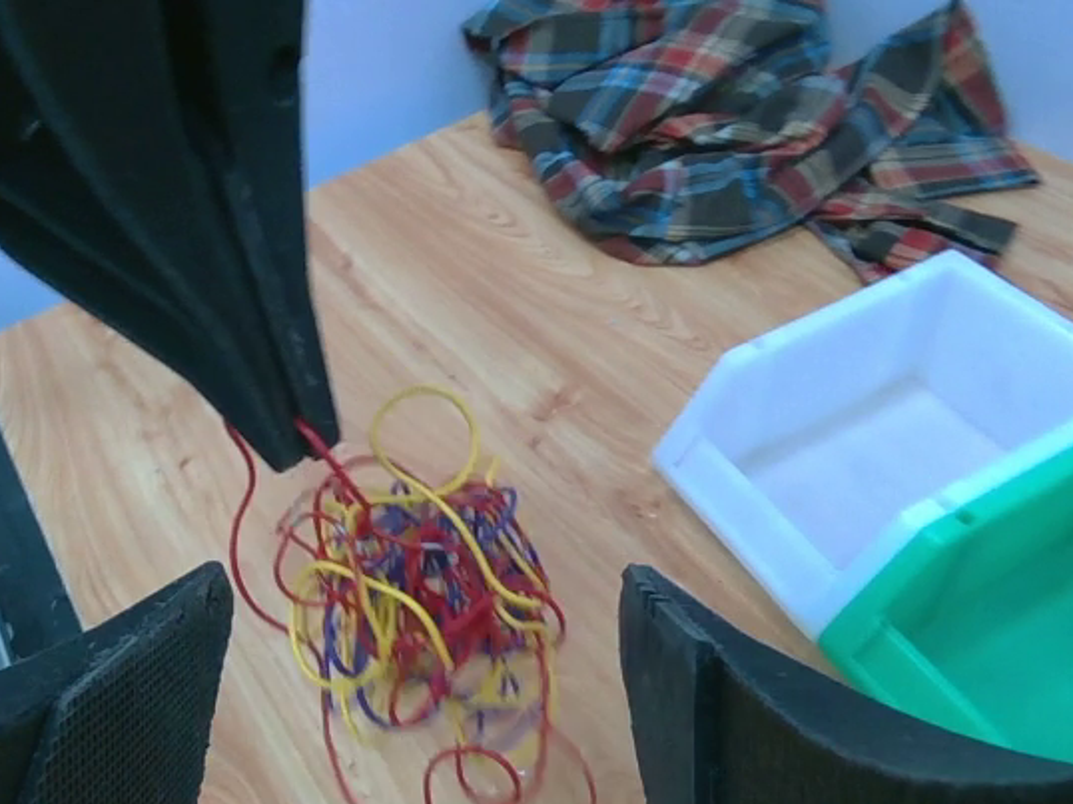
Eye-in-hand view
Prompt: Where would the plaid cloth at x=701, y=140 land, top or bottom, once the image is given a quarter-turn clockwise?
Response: bottom

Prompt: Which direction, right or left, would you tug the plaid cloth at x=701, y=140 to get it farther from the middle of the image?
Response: right

